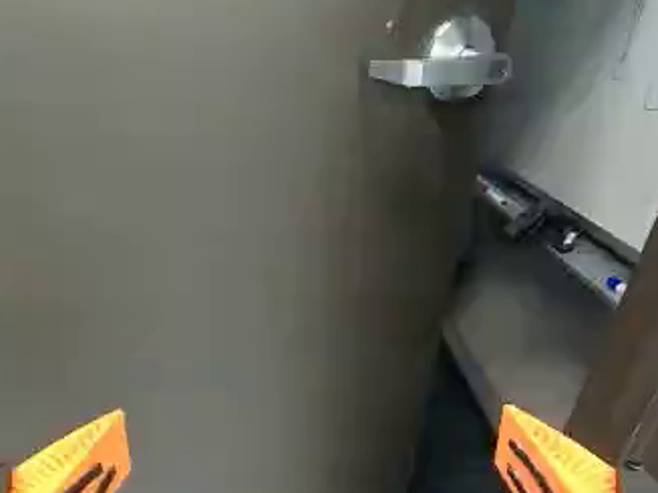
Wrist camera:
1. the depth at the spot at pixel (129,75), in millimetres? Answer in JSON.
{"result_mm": 425}
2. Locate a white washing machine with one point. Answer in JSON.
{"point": null}
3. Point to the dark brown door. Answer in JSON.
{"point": [67, 176]}
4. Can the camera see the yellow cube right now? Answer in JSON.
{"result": false}
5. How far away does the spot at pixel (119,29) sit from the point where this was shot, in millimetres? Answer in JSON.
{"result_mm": 410}
